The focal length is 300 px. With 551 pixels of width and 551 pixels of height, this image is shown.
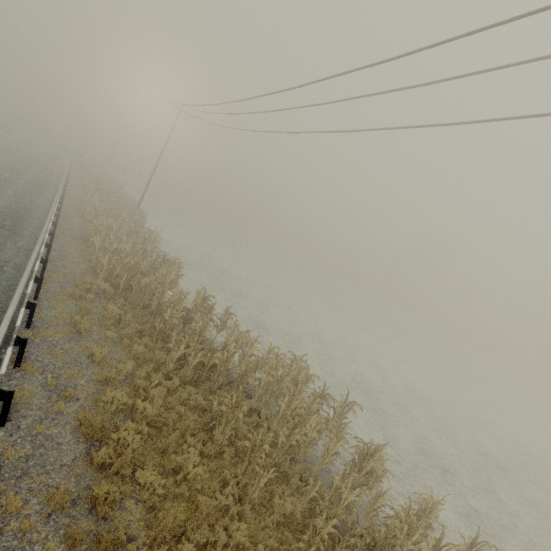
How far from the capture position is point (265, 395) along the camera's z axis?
36.3 ft

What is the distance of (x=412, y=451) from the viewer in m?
13.4

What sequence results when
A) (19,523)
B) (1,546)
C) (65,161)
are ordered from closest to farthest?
(1,546)
(19,523)
(65,161)

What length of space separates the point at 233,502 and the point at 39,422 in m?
4.99

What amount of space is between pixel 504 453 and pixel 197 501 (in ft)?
61.9

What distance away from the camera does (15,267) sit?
487 inches

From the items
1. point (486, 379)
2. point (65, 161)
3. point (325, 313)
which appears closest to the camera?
point (325, 313)

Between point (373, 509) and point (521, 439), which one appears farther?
point (521, 439)

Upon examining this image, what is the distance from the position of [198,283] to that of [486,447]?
20329 millimetres

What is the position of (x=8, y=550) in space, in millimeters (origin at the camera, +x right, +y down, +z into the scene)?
(-4315, 4442, 4806)

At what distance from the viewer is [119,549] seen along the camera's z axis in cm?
546

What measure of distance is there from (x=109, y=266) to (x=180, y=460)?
10305 millimetres

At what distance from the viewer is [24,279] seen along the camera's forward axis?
39.1 ft

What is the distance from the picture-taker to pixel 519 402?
31.7 m

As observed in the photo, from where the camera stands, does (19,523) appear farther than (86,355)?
No

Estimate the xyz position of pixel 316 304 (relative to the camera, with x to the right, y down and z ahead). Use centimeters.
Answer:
(441, 323, 3301)

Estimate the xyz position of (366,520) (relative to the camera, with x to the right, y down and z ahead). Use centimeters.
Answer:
(257, 692, 860)

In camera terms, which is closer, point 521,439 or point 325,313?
point 521,439
